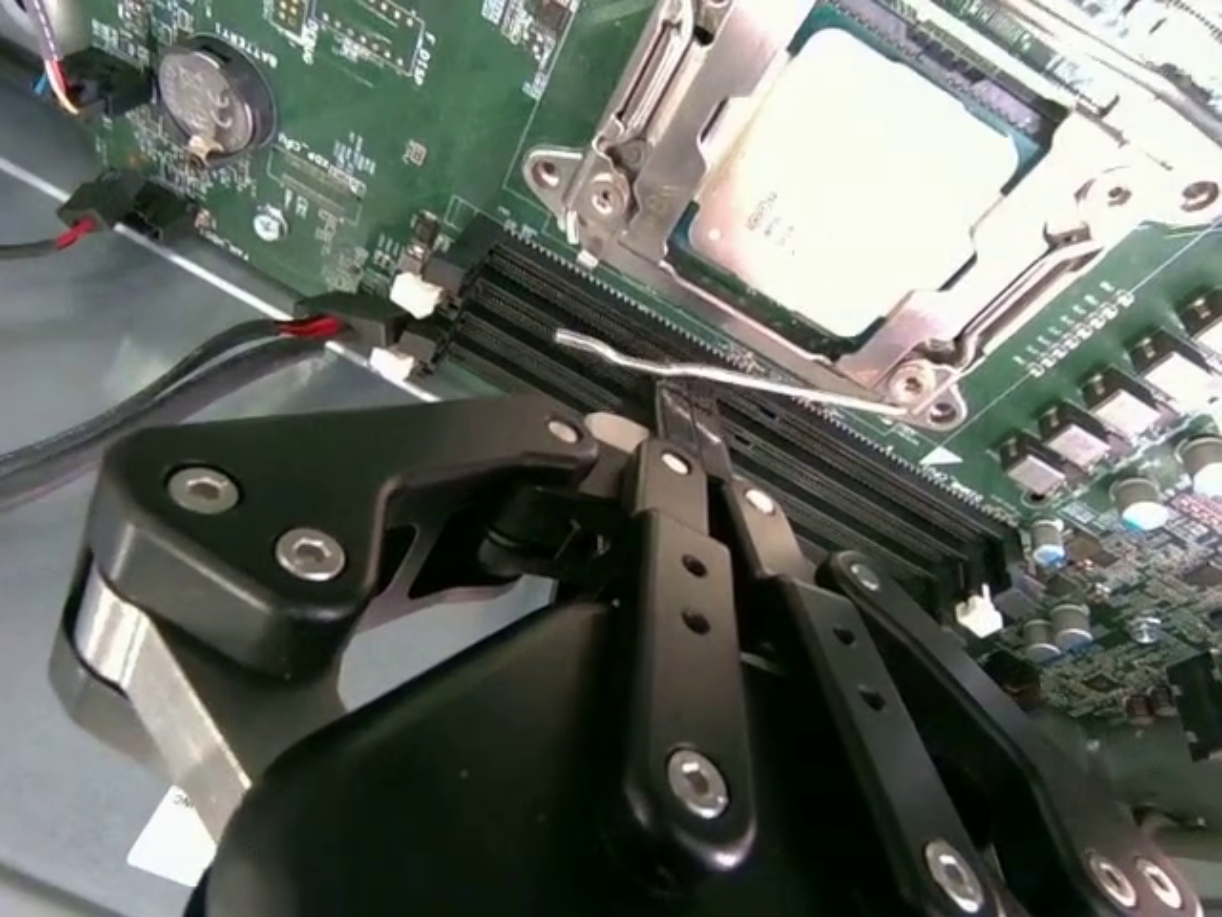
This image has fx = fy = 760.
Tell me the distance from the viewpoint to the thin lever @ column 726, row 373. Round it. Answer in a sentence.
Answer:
The thin lever @ column 726, row 373 is at a depth of 16 cm.
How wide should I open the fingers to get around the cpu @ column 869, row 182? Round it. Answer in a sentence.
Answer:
The width of the cpu @ column 869, row 182 is 4 cm.
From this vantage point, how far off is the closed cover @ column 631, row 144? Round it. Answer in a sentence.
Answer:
From the look of it, the closed cover @ column 631, row 144 is 13 cm from the camera.
